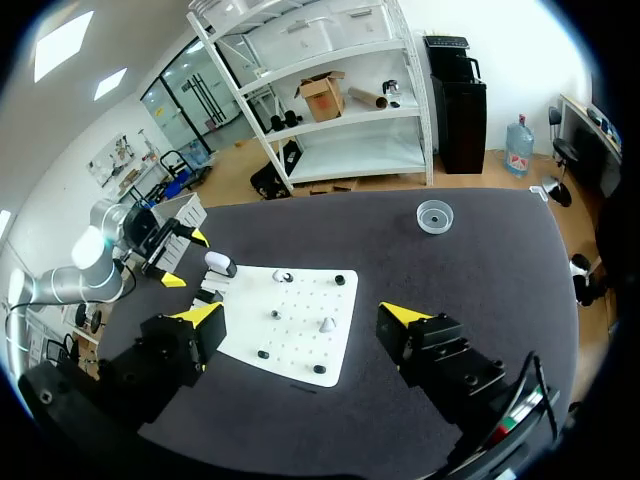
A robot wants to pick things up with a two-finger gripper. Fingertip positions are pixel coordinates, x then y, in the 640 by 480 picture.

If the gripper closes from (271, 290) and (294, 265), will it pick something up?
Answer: Yes

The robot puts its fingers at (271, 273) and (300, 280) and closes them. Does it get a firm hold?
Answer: Yes

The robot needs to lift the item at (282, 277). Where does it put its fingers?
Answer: [[280, 288], [287, 268]]

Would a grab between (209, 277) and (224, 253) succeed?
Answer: Yes

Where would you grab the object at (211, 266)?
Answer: [[218, 278], [229, 256]]

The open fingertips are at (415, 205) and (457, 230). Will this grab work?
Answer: Yes

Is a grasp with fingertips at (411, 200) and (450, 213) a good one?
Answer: No

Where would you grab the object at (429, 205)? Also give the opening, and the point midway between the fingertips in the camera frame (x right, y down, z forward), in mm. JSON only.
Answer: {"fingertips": [[411, 212], [458, 220]], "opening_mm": 82, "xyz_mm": [202, -27, 293]}

